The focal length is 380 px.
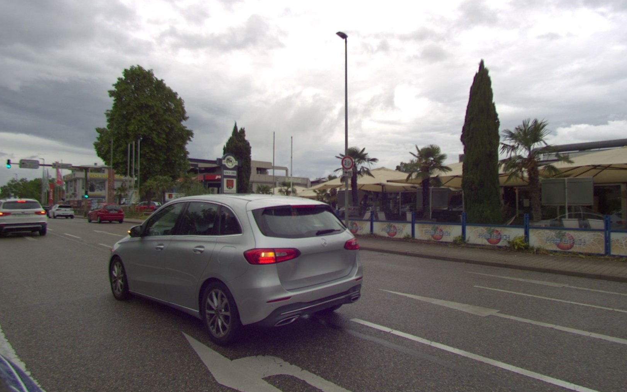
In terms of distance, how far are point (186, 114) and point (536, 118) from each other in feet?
154

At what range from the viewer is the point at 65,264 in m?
9.45

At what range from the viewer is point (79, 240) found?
49.8ft

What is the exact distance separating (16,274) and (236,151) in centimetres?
2158

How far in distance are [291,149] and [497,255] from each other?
41.0ft

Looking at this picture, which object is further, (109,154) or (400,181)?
(109,154)

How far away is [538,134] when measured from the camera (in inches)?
471

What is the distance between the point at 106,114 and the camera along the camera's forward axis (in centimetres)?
4849

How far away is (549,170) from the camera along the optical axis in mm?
12738

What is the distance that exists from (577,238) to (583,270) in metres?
2.35

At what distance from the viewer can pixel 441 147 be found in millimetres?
15066

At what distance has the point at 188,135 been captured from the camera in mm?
50247

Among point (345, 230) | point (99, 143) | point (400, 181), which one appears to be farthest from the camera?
point (99, 143)

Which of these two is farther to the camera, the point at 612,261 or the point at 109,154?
the point at 109,154

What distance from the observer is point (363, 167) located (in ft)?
60.8

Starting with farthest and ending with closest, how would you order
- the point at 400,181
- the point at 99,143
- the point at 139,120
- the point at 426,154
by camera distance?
the point at 99,143, the point at 139,120, the point at 400,181, the point at 426,154

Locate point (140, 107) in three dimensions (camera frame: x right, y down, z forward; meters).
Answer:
(-20.91, -10.40, 47.01)

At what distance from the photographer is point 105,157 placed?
49.0m

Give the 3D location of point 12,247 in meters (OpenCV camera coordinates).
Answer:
(-10.03, 1.67, 13.19)

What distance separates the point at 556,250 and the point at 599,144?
81.6 ft

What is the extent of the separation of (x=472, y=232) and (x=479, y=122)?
415cm

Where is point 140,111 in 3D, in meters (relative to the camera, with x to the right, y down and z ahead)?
(-21.08, -10.05, 47.55)

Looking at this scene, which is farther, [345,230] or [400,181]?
[400,181]
